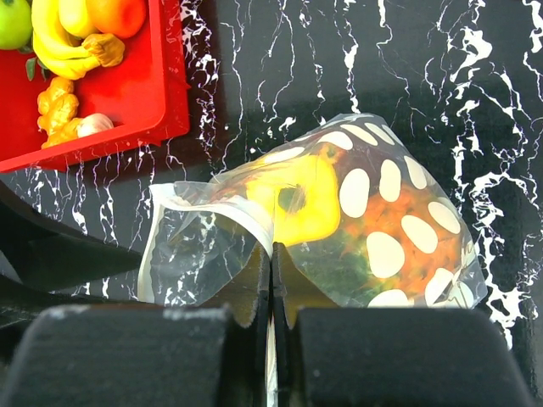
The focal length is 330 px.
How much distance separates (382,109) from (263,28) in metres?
0.19

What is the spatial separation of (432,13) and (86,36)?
1.484 feet

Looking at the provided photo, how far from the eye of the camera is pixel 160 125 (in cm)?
36.3

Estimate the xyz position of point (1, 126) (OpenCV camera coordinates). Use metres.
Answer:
(-0.383, -0.112, 0.460)

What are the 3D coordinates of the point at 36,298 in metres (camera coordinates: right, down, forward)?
(-0.117, 0.045, 0.160)

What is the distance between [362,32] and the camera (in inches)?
14.73

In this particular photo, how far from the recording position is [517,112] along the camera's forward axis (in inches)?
12.47

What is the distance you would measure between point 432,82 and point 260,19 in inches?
8.85

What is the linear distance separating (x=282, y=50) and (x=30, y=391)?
43.1 cm

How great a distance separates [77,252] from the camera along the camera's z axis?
226mm

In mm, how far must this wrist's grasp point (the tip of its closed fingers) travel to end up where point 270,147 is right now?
265

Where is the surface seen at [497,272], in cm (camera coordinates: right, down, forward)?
(21.0, 6.2, 31.1)

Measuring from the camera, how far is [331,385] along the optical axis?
3.0 centimetres

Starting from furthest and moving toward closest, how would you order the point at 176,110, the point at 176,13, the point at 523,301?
the point at 176,13 > the point at 176,110 > the point at 523,301

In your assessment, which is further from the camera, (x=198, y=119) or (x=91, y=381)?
(x=198, y=119)

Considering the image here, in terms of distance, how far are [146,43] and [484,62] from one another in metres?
0.43

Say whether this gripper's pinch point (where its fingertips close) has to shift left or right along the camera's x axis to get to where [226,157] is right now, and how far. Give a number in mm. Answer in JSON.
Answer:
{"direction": "left", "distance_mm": 59}

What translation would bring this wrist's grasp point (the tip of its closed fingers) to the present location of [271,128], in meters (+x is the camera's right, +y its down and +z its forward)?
(-0.002, -0.114, 0.252)

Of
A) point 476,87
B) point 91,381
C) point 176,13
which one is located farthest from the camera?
point 176,13

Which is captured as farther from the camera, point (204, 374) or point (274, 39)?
point (274, 39)

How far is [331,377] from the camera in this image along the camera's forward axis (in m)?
0.03

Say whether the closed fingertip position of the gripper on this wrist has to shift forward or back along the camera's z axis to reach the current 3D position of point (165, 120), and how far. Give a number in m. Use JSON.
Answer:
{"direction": "forward", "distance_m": 0.216}

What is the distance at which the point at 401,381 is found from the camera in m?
0.03

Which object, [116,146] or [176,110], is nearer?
[176,110]

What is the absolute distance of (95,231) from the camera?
47.7cm

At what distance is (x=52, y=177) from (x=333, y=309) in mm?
602

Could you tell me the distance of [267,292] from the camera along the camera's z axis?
0.305 ft
